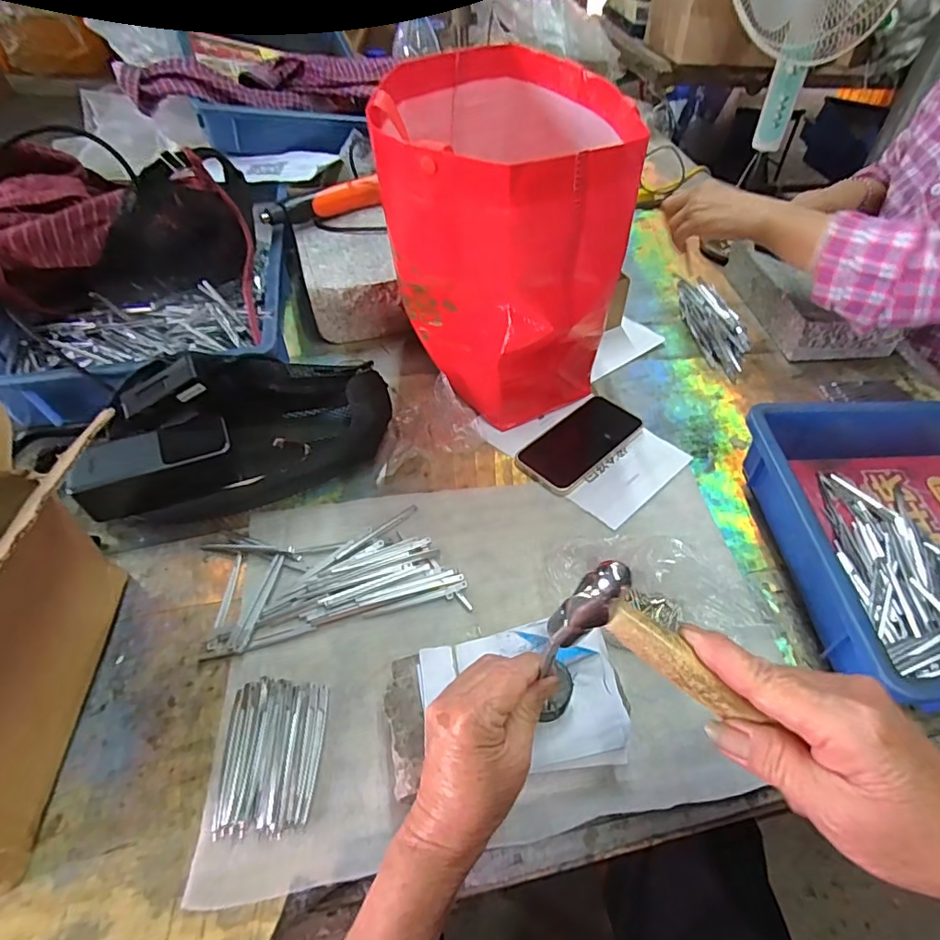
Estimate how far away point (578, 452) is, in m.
0.590
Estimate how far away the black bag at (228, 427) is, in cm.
53.3
